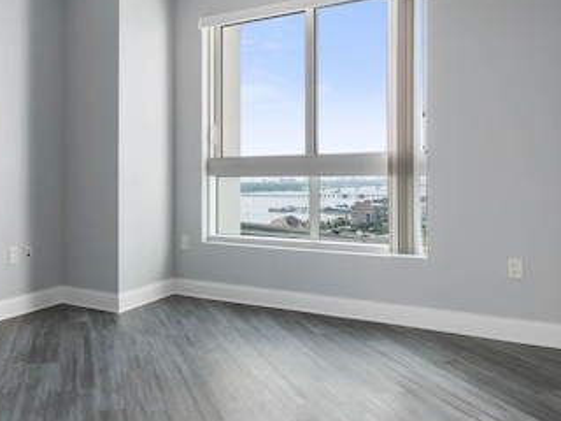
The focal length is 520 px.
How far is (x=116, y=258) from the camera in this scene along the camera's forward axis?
3651 mm

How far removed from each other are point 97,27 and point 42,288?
2011 millimetres

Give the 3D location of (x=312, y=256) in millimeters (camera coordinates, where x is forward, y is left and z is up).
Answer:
(3839, -209, -333)

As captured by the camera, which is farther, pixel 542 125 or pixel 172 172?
pixel 172 172

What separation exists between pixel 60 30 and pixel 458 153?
9.84 ft

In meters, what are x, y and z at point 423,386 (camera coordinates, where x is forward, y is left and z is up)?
(2.57, -0.64, -0.82)

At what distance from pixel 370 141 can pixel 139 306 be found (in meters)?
2.08

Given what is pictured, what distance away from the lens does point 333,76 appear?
390cm

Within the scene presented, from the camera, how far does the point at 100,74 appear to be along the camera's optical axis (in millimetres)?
3677

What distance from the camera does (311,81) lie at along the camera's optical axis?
394cm

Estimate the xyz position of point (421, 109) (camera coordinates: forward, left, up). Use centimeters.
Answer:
(356, -89, 66)

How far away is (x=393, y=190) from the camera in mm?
3666

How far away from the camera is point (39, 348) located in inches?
111

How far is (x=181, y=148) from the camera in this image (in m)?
4.24

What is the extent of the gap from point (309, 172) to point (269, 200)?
0.45 m

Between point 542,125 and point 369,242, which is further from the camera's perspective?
point 369,242

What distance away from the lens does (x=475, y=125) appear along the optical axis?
3.37 meters

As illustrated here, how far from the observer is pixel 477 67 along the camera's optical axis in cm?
335

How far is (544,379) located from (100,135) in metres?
3.06

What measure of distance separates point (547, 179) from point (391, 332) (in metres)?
1.26

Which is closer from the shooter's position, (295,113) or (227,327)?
(227,327)
